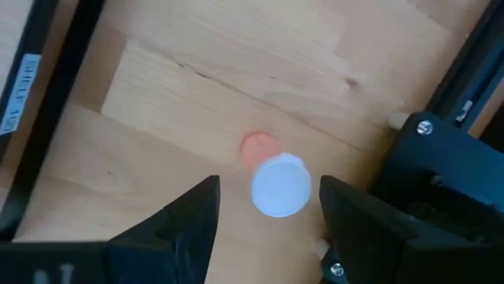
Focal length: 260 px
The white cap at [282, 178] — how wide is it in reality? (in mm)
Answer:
25 mm
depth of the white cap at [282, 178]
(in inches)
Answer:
4.3 in
